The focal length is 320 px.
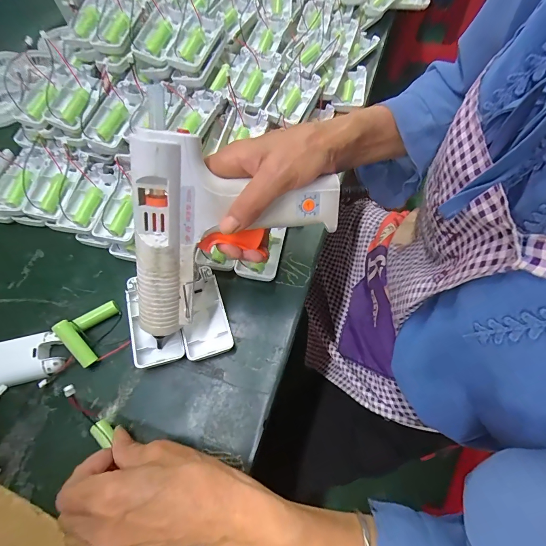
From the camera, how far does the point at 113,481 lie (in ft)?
0.68

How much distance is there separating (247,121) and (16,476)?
0.42m

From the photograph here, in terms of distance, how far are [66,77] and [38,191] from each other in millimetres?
172

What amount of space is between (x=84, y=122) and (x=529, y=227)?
45.1cm

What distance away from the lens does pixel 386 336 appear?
45.6 cm

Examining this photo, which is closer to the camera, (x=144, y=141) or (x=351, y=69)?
(x=144, y=141)

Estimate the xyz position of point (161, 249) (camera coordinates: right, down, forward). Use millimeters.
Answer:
(-87, -18, 249)

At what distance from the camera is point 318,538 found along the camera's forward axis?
0.21m

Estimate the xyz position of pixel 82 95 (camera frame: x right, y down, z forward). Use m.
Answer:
(-0.231, -0.215, 0.384)

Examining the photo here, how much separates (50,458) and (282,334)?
0.762 ft

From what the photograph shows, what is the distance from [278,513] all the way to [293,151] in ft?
0.83

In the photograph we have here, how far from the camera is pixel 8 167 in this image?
15.51 inches

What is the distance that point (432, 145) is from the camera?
0.31m

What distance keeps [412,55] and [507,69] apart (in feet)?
5.30

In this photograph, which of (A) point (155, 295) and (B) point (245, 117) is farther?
(B) point (245, 117)

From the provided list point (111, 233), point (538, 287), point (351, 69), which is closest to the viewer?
point (538, 287)

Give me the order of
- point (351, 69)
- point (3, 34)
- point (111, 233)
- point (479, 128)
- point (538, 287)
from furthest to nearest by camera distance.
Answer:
1. point (3, 34)
2. point (351, 69)
3. point (111, 233)
4. point (479, 128)
5. point (538, 287)

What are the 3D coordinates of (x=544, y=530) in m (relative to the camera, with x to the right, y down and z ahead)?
(0.142, 0.135, 0.166)

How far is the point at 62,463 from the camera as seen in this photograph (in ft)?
0.90

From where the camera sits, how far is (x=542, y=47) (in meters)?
0.17

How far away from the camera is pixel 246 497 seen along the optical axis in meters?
0.21

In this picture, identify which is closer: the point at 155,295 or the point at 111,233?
the point at 155,295

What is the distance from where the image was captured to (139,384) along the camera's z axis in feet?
0.99
